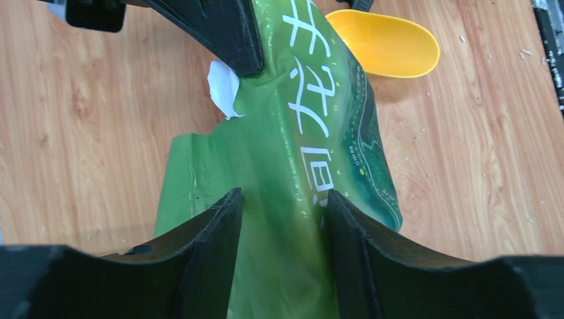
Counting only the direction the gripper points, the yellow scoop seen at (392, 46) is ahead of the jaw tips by nineteen centimetres.
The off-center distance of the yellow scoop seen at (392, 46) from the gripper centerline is eleven centimetres to the right.
